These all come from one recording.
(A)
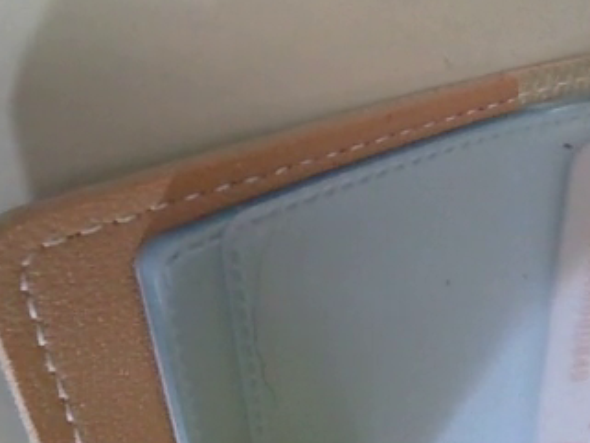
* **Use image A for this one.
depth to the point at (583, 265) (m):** 0.091
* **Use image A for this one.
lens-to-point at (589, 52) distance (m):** 0.086
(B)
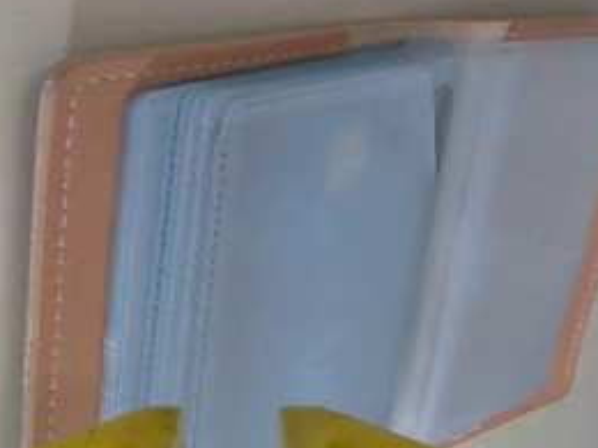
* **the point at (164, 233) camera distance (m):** 0.131
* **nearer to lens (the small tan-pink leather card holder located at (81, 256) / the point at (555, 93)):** small tan-pink leather card holder located at (81, 256)
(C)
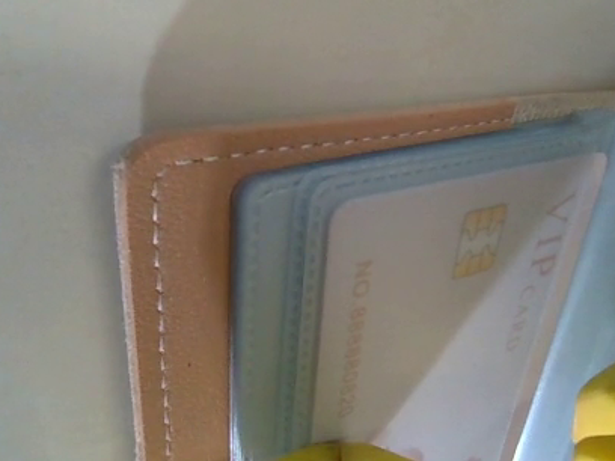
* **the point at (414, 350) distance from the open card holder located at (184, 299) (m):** 0.040
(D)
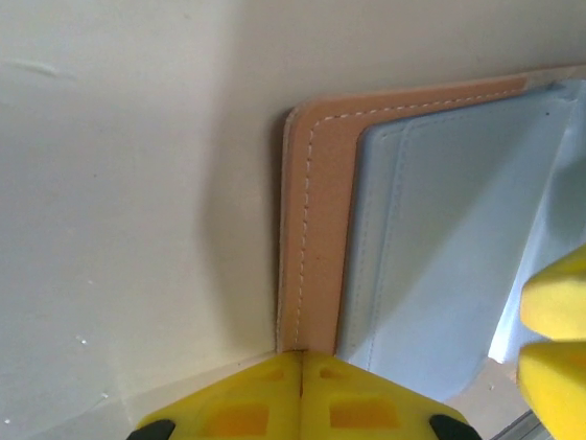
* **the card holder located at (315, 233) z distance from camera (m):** 0.076
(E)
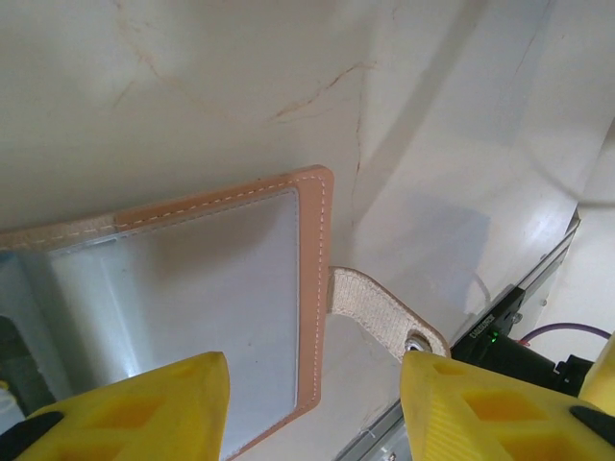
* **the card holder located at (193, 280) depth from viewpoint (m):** 0.095
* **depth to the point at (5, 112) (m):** 0.064
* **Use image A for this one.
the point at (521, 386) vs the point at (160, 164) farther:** point at (521, 386)
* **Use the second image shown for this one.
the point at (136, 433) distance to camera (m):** 0.085
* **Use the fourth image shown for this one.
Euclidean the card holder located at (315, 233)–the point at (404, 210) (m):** 0.021
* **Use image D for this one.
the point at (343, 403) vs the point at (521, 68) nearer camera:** point at (343, 403)
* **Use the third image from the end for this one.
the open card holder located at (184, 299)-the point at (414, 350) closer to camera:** open card holder located at (184, 299)
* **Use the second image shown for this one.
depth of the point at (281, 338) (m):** 0.153
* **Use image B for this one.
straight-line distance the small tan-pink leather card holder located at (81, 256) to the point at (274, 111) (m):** 0.034
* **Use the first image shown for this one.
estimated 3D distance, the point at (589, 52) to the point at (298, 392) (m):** 0.053
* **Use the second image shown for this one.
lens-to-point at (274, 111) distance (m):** 0.131
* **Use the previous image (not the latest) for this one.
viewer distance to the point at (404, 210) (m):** 0.084
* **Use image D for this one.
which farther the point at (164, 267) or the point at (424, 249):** point at (424, 249)
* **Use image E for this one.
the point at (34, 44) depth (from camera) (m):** 0.064
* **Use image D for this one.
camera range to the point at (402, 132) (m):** 0.074
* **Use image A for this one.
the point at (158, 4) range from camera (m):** 0.062
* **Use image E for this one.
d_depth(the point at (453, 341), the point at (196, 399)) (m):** 0.256
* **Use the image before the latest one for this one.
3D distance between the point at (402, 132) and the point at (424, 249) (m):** 0.032
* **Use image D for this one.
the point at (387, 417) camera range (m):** 0.069
